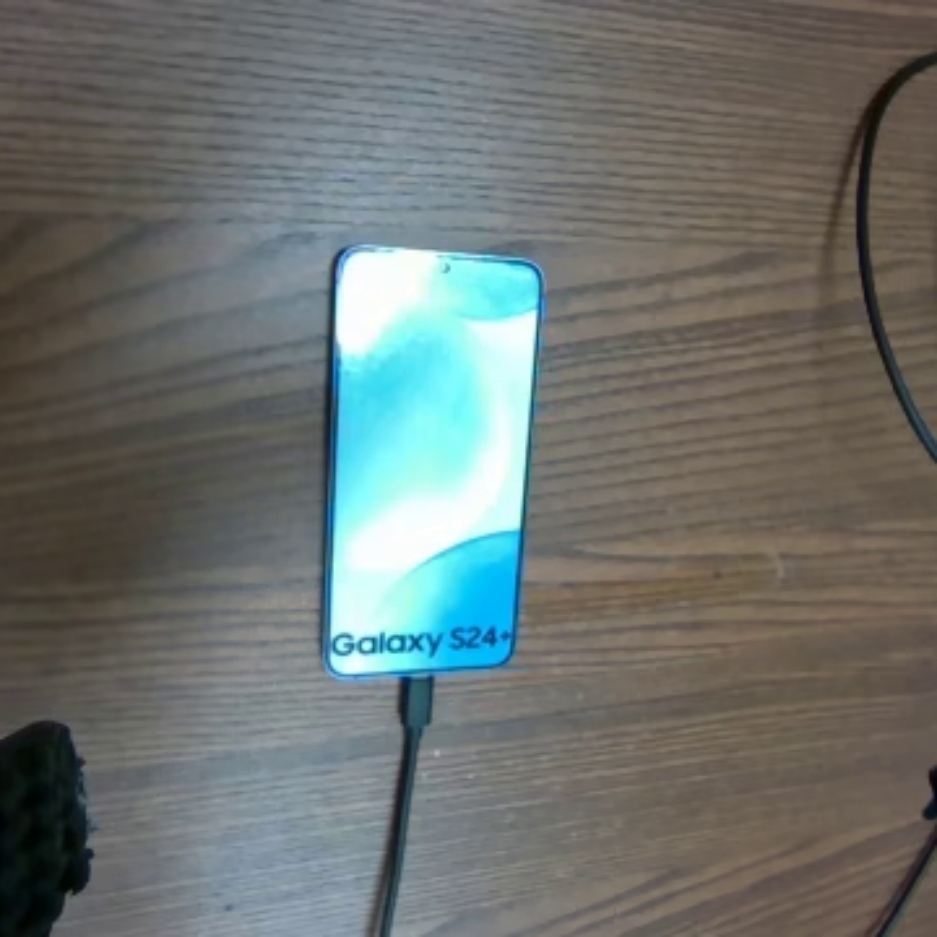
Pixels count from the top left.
* **length of the phone near x=433, y=311:** 15.8 centimetres.
